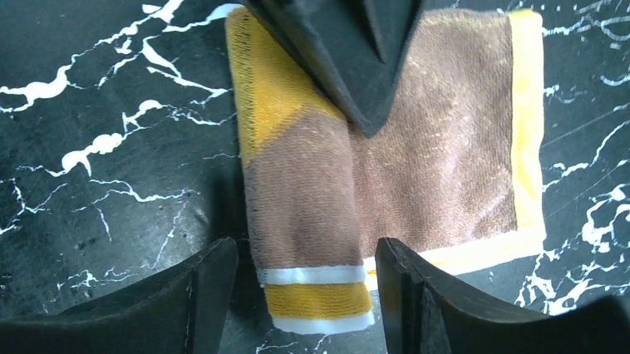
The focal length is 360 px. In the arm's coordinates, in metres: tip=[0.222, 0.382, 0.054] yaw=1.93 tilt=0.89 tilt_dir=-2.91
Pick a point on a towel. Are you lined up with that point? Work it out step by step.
Towel: at (431, 184)
Where the gripper would land if lowered vertically: (305, 244)
Gap right in the image ≈ 0.065 m
Gap up in the image ≈ 0.026 m
Image right, in the arm's axes = (cos(yaw), sin(yaw)) = (cos(1.93), sin(1.93)) = (-0.352, 0.936)
Image up, in the arm's axes = (-sin(yaw), cos(yaw)) = (-0.936, -0.352)
Move = gap right * image right + gap up * image up = 0.065 * (-0.352, 0.936) + 0.026 * (-0.936, -0.352) = (-0.047, 0.052) m
New position = tip + move = (0.222, 0.382) + (-0.047, 0.052) = (0.175, 0.434) m
Distance to move = sqrt((-0.047)^2 + 0.052^2) = 0.070 m
Lined up (within 0.02 m)? 0.070 >= 0.02, so no
